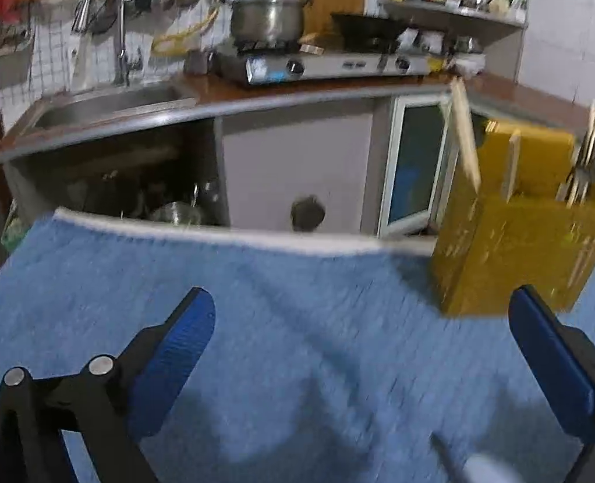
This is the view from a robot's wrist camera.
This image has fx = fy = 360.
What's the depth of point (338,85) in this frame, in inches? About 38.7 inches.
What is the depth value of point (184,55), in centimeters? The camera is 118.5 centimeters from point (184,55).
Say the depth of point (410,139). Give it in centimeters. It's about 121.7 centimeters away.
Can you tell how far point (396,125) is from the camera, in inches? It's 45.0 inches away.
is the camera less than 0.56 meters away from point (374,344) Yes
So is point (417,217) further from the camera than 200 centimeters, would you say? No
